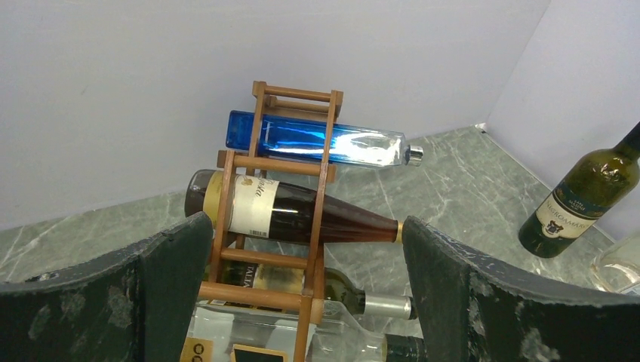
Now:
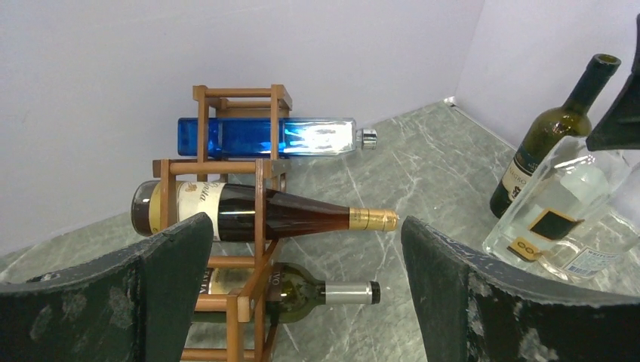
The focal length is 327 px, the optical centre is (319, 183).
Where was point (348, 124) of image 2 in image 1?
[398, 138]
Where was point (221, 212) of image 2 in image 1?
[274, 210]
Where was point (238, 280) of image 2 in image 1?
[283, 279]
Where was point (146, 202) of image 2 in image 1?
[198, 190]
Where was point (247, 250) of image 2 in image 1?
[277, 250]
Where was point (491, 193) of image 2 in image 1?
[521, 223]
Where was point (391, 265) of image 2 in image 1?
hidden
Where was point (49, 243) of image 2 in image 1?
[81, 217]
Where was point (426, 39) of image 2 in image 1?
[470, 64]
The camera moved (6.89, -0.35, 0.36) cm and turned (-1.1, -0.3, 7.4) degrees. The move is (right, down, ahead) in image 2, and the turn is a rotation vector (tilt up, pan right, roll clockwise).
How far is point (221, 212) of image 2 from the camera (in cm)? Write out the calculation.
Match in image 1: (274, 210)
Lens distortion: small
With the camera's turn undone = (274, 210) rotated by (1.1, 0.3, -7.4) degrees = (279, 209)
Parallax in x = 279 - 221 = 58 px
Pixels from centre = 279 - 319 = -40 px
Depth = (focal length * move right - pixels from centre * move ahead) / parallax = (327 * 6.89 - (-40) * 0.36) / 58 = (2253.03 - (-14.4)) / 58 = 2267.43 / 58 = 39.1 cm
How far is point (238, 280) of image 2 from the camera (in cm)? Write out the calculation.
Match in image 1: (283, 279)
Lens distortion: small
With the camera's turn undone = (283, 279) rotated by (1.1, 0.3, -7.4) degrees = (297, 276)
Parallax in x = 297 - 238 = 59 px
Pixels from centre = 297 - 319 = -22 px
Depth = (focal length * move right - pixels from centre * move ahead) / parallax = (327 * 6.89 - (-22) * 0.36) / 59 = (2253.03 - (-7.92)) / 59 = 2260.95 / 59 = 38.3 cm
